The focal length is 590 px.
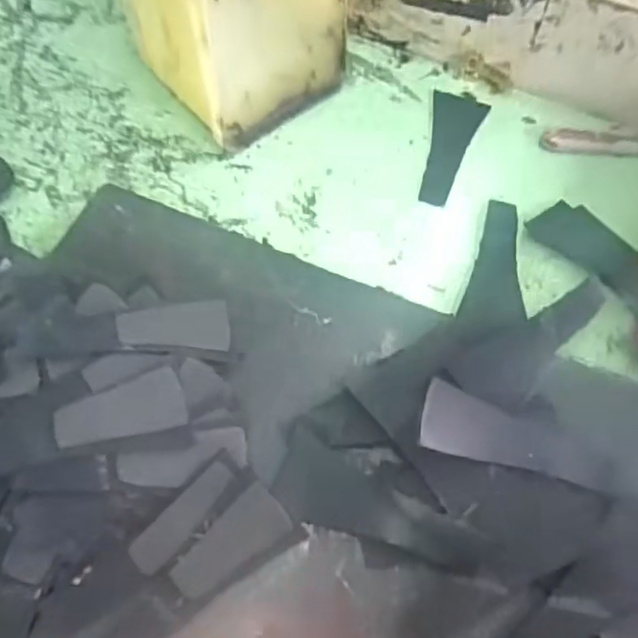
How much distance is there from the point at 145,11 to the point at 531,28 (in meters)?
0.258

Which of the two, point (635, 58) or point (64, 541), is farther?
point (635, 58)

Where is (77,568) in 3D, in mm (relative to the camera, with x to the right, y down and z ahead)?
(-106, 109, 259)

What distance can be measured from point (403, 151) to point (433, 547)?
10.47 inches

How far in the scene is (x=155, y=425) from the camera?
27.0cm

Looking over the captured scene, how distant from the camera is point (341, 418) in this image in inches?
11.75

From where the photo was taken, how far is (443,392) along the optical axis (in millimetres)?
301

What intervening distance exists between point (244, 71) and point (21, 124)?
0.552ft

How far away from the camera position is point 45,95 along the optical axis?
0.431 metres

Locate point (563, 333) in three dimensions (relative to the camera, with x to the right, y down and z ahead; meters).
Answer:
(0.135, 0.008, 0.327)

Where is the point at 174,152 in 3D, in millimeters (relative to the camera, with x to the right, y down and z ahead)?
(-100, -115, 410)

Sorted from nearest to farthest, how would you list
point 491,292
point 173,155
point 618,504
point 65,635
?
1. point 65,635
2. point 618,504
3. point 491,292
4. point 173,155

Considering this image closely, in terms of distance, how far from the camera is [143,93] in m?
0.431

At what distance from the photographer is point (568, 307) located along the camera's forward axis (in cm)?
32.7

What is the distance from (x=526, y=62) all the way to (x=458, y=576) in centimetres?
35.4

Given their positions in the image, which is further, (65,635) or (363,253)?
(363,253)

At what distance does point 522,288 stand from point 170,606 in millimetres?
266

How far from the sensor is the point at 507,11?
40.2 cm

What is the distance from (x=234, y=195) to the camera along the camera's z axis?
15.64 inches

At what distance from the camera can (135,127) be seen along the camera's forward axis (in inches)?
16.49

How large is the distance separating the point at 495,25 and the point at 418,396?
0.915ft

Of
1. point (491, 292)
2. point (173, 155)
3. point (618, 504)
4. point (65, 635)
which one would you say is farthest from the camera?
point (173, 155)

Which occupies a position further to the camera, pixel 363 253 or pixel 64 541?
pixel 363 253
